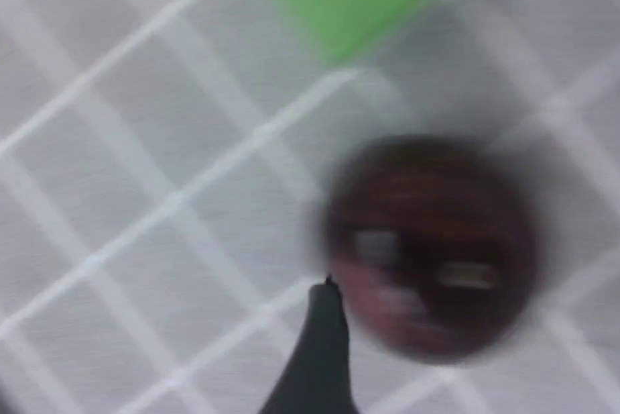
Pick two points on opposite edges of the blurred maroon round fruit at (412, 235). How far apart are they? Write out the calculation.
True span ≈ 5.6 cm
Edges: (341, 181), (518, 316)
Apparent span = sqrt((518 - 341)^2 + (316 - 181)^2) = 223 px
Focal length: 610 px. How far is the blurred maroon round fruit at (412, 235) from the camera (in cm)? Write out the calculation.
Distance = focal length * true span / apparent span = 610 * 5.6 / 223 = 15.3 cm
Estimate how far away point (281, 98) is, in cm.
19.8
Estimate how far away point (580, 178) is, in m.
0.192
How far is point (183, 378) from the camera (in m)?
0.209
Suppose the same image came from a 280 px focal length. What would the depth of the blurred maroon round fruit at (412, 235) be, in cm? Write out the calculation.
Distance = focal length * true span / apparent span = 280 * 5.6 / 223 = 7.0 cm
